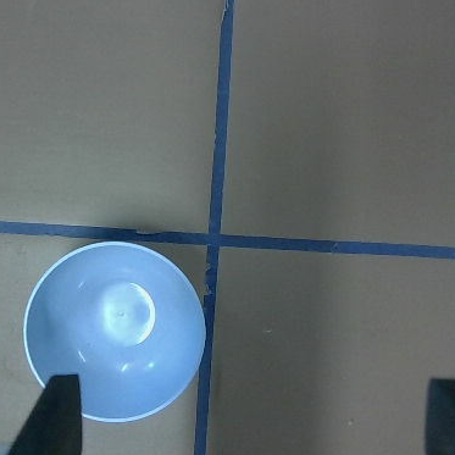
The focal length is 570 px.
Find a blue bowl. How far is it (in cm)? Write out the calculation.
Pixel: (115, 314)
Endpoints: (43, 277), (188, 382)
Apparent size = sqrt((188 - 43)^2 + (382 - 277)^2) = 179 px
Real size ≈ 13.5 cm
Depth = focal length * real size / apparent size = 570 * 13.5 / 179 = 43.0 cm
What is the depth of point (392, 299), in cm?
47.2
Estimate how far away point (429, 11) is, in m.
0.456
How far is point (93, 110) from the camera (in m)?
0.464
